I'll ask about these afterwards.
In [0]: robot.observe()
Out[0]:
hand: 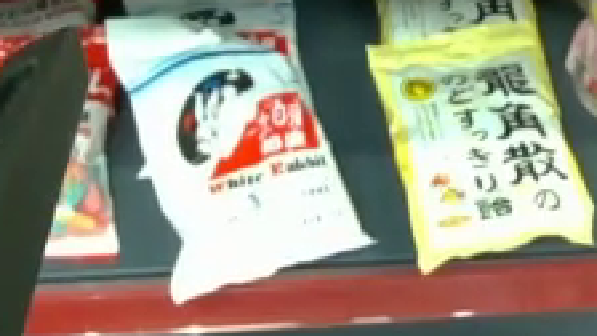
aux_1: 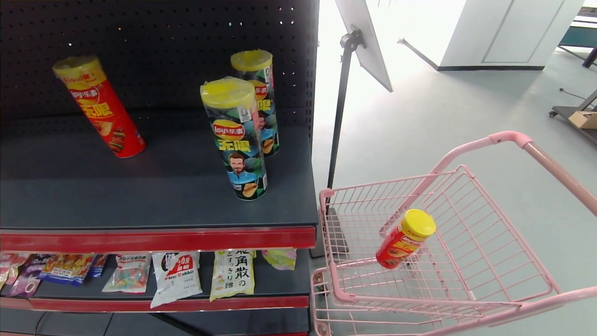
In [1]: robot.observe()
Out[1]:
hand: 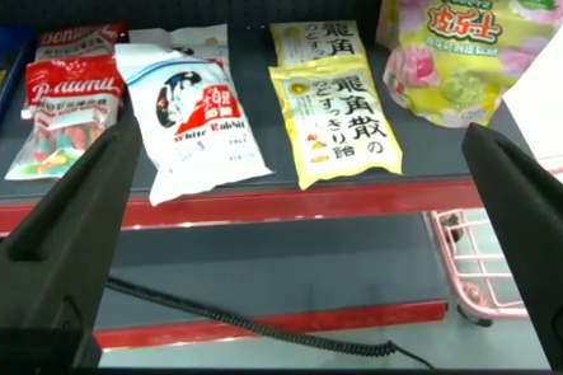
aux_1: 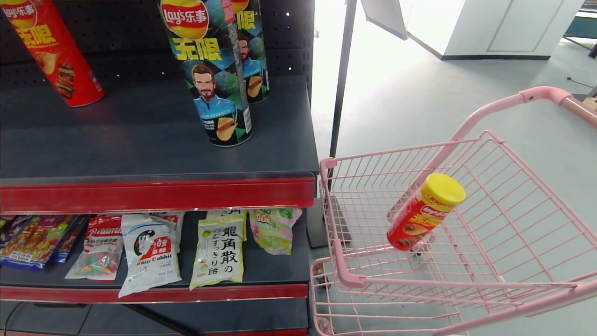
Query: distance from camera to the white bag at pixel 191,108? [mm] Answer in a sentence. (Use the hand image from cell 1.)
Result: It's about 467 millimeters away.
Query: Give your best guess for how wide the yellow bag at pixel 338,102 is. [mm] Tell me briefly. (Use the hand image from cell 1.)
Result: Looks like 118 millimeters.
